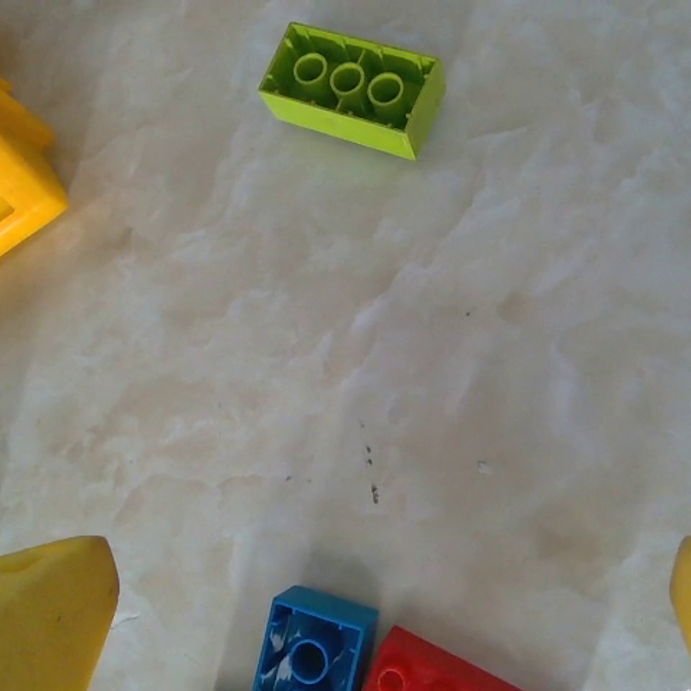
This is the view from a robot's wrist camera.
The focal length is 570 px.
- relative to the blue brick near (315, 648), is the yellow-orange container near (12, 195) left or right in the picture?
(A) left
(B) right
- A
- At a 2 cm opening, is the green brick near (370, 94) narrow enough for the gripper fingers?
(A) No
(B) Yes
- A
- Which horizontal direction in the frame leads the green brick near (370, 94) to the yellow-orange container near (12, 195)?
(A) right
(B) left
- B
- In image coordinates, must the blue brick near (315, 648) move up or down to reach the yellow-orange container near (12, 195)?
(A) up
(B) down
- A
